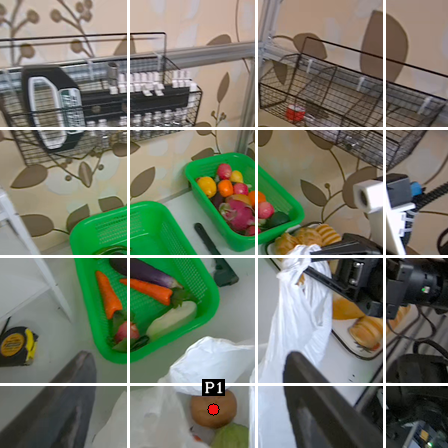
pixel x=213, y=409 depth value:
443 millimetres
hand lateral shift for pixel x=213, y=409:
42 millimetres right
